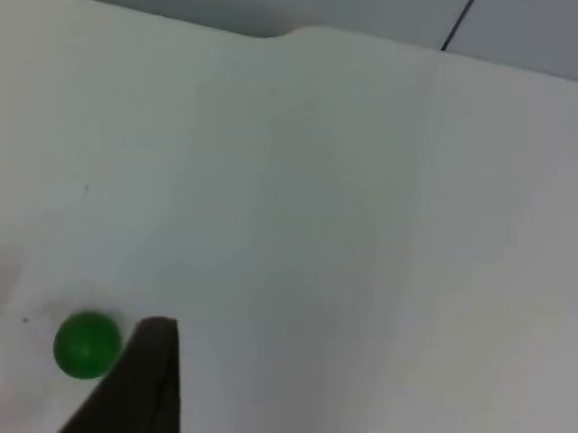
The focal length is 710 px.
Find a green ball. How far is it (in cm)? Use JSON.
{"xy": [88, 339], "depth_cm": 46.3}
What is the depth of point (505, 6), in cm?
56.9
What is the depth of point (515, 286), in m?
0.540
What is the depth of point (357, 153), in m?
0.585
